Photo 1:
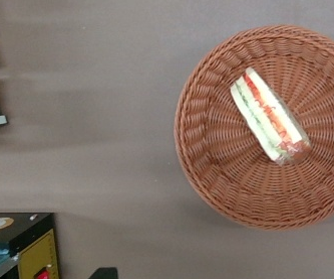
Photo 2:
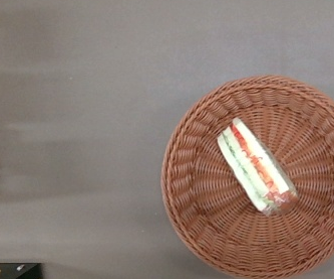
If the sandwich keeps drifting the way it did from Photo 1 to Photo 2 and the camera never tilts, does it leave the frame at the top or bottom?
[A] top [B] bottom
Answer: [B]
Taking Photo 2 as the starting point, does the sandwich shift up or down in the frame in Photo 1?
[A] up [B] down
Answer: [A]
